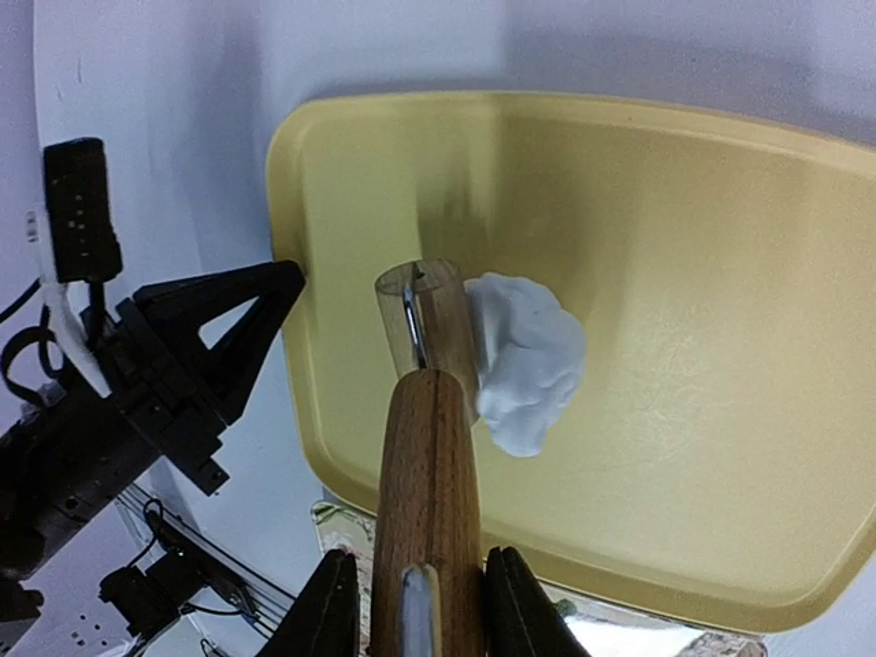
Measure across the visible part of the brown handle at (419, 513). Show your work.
Real size ≈ 2.1 cm
Edges: (378, 513), (478, 513)
Size in the image = 478 - 378 = 100 px
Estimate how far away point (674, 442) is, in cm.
17.1
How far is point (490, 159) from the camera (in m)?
0.166
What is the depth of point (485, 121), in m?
0.162
